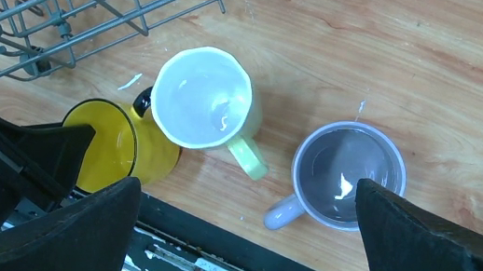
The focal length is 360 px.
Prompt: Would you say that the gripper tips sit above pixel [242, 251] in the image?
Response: Yep.

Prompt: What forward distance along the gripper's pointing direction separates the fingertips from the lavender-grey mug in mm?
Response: 150

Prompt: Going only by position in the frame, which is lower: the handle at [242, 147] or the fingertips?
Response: The fingertips.

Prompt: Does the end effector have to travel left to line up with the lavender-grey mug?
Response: Nope.

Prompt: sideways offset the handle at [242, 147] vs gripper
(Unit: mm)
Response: left by 9

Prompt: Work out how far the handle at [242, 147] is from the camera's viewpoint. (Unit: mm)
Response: 296

